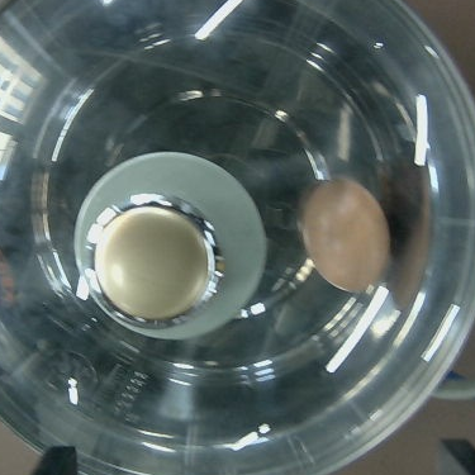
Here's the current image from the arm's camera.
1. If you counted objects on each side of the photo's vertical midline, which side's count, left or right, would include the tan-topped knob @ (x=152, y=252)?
left
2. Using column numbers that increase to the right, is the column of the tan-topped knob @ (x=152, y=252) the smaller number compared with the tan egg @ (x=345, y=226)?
yes
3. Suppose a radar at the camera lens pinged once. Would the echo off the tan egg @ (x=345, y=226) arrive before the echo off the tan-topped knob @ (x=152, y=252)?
no
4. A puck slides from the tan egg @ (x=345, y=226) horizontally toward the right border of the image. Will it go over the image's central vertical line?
no
